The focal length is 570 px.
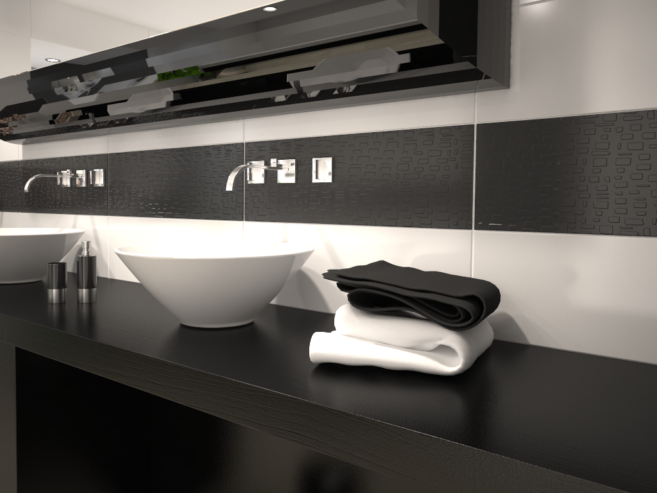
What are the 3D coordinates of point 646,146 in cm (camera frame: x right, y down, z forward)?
(70, -18, 125)

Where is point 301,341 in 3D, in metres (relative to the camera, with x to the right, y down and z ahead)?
(-0.07, 0.28, 1.43)

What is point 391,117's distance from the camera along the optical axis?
5.38 ft

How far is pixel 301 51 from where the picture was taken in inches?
60.5

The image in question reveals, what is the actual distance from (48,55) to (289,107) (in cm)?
118

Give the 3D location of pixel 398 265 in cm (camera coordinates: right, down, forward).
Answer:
(20, 11, 164)

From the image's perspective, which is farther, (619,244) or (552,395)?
(619,244)

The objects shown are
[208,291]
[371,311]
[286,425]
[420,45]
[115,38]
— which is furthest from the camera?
[115,38]

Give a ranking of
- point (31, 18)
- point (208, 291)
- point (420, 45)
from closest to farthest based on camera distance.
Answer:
point (420, 45)
point (208, 291)
point (31, 18)

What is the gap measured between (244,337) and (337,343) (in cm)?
36

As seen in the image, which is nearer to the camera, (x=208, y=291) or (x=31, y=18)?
(x=208, y=291)

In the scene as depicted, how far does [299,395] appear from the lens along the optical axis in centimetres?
102

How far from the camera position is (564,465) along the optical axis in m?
0.76

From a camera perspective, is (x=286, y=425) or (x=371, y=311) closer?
(x=286, y=425)

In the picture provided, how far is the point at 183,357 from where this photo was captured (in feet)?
4.14

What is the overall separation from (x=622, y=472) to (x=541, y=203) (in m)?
0.76

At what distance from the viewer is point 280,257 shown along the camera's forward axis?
145 centimetres

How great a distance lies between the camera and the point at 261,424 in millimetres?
1066

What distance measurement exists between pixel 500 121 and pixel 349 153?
1.54ft

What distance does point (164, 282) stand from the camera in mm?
1438

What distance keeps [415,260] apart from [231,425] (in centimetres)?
80

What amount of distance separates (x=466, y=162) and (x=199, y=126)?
3.57 ft

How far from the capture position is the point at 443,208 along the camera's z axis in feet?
5.08
